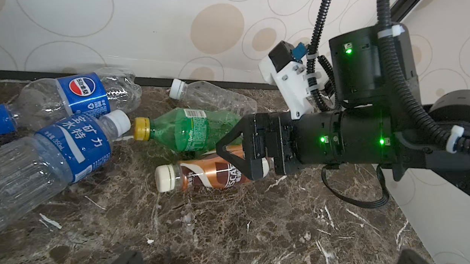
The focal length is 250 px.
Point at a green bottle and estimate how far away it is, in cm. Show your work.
Location: (186, 129)
Endpoints: (185, 151), (188, 109)
Apparent size = √((188 - 185)² + (151 - 109)²) = 42 px
Real size ≈ 5.8 cm
Depth = focal length × real size / apparent size = 250 × 5.8 / 42 = 34.5 cm
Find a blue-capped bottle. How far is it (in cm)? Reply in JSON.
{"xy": [95, 93], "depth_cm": 32.4}
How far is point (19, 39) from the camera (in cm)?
34.3
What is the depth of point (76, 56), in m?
0.394
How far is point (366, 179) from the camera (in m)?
0.601
